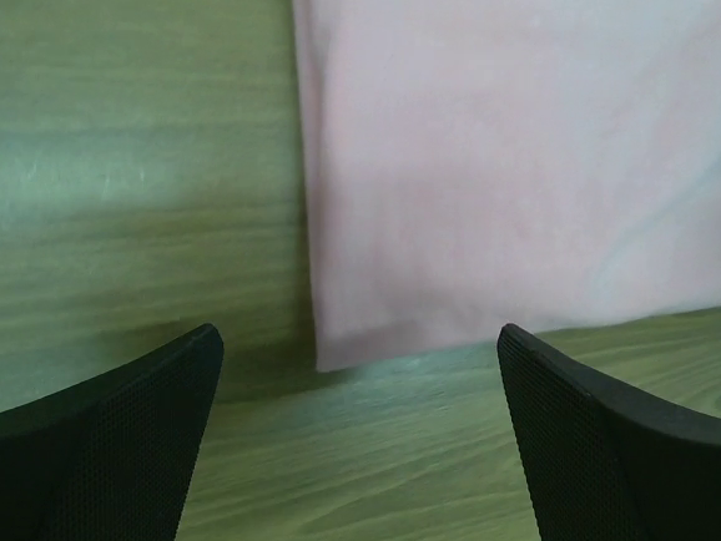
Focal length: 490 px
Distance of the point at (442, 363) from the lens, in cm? 19.6 centimeters
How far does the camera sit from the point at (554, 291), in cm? 19.4 centimeters
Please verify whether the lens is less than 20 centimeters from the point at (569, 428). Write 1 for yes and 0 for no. 1
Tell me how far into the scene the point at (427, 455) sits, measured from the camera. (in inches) 7.8 inches
